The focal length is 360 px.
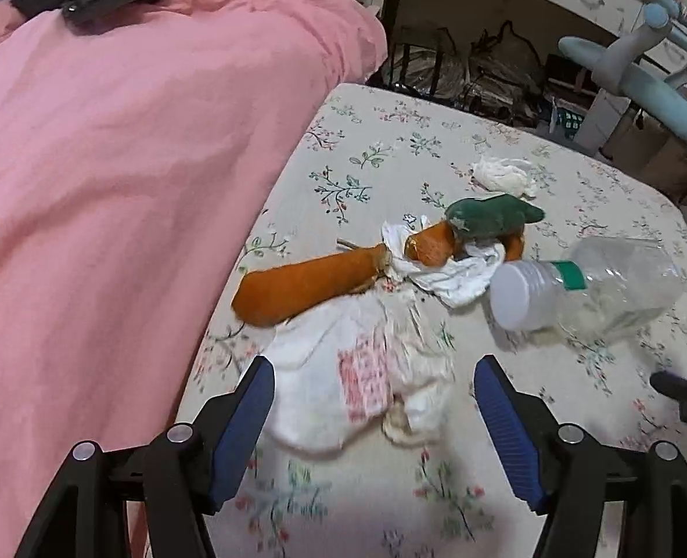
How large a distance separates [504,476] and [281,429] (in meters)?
0.112

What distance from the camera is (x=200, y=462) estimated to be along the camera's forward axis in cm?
6.9

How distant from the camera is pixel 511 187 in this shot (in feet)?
0.894

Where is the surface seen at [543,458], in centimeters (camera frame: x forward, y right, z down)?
(6.5, 4.5, 4.2)

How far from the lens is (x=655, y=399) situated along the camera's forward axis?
174 mm

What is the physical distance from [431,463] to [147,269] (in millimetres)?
167

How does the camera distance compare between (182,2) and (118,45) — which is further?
(182,2)

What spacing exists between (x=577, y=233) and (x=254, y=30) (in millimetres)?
408

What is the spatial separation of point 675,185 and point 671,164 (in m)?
0.071

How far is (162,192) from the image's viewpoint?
18.2 centimetres

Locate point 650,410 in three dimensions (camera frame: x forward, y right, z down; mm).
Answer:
(169, 212, 95)

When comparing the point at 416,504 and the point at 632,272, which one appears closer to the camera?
the point at 416,504

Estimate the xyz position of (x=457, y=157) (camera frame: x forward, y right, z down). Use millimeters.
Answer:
(300, 103, -110)

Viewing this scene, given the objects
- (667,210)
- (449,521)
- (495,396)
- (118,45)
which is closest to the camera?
(495,396)

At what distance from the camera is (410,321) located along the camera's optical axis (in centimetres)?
16.1

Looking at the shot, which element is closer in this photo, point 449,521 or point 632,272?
point 449,521

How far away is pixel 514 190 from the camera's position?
0.895 ft

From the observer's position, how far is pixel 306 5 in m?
0.411

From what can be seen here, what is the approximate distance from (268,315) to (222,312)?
28mm

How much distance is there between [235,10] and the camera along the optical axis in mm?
379

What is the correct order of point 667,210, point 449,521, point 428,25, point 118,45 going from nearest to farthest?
point 449,521, point 118,45, point 667,210, point 428,25

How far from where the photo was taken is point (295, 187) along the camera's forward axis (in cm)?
24.2

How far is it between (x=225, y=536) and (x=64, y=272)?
13.6cm
